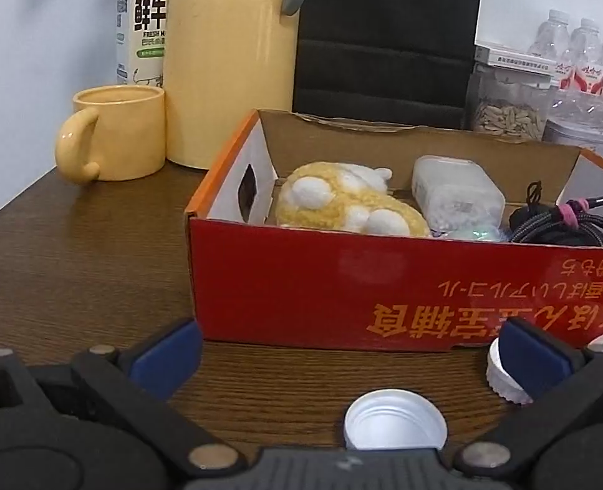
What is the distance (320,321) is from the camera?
224mm

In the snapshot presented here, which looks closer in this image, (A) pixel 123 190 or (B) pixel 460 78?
(A) pixel 123 190

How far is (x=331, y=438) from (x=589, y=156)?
0.370 metres

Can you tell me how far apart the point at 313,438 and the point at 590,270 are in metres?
0.158

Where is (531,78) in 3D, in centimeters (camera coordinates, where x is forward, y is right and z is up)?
(49.8, 28.2, 20.3)

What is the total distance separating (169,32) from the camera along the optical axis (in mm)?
409

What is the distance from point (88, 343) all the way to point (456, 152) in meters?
0.342

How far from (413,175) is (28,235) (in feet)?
1.082

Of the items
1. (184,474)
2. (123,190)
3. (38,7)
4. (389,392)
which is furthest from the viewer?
(38,7)

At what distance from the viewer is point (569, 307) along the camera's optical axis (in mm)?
217

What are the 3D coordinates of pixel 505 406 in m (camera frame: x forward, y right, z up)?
(0.201, 0.096, -0.080)

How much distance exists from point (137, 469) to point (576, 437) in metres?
0.065

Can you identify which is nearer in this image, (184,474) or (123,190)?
(184,474)

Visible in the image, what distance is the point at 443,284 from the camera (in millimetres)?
210

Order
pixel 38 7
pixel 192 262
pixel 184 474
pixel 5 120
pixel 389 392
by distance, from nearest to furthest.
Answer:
1. pixel 184 474
2. pixel 389 392
3. pixel 192 262
4. pixel 38 7
5. pixel 5 120

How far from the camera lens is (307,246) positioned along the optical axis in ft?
0.662

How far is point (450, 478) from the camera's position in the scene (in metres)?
0.056

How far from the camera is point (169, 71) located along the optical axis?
42.6 cm

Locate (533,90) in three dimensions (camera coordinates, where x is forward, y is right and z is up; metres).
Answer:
(0.515, 0.292, 0.193)

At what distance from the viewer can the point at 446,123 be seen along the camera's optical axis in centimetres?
56.0

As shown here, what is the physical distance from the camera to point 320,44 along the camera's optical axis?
53.3cm

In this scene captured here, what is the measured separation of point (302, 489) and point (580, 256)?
200 mm

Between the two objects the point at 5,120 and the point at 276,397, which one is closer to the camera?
the point at 276,397
